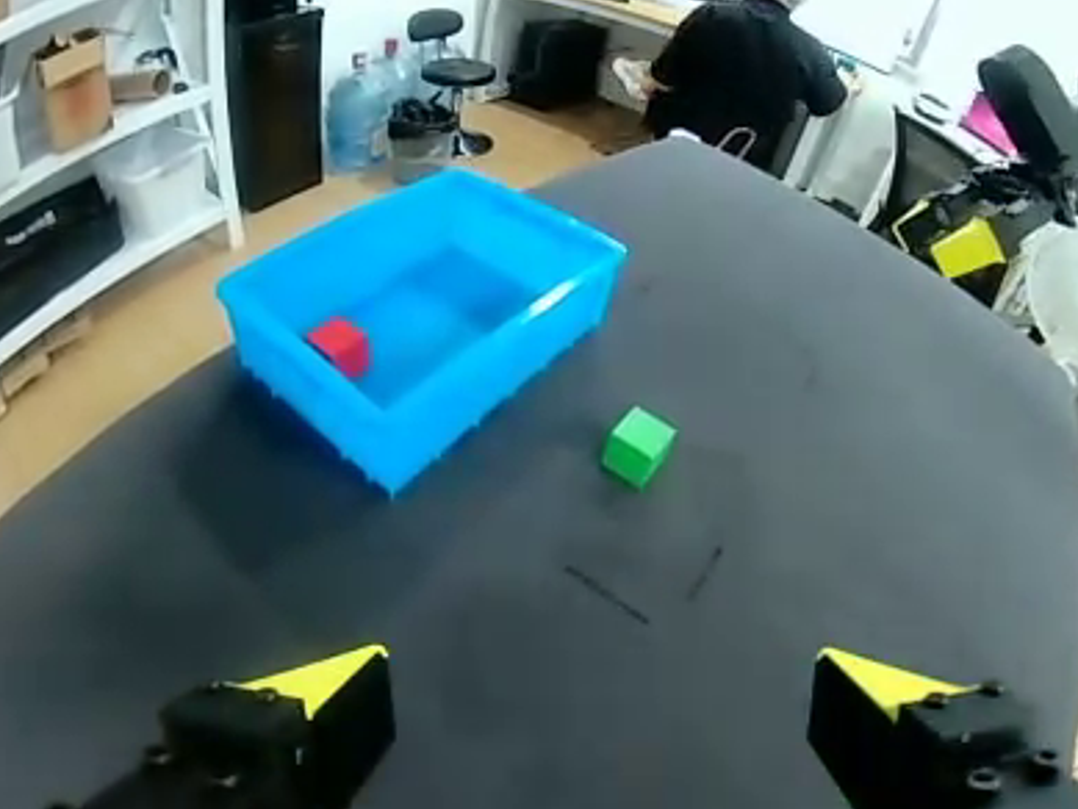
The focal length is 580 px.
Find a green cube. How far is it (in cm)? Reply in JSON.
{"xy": [638, 444], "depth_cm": 33.5}
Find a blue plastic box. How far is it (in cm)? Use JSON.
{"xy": [466, 278], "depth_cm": 44.1}
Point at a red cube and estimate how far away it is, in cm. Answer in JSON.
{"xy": [336, 336], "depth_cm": 33.2}
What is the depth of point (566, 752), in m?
0.241
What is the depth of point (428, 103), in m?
1.832
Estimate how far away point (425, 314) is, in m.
0.405
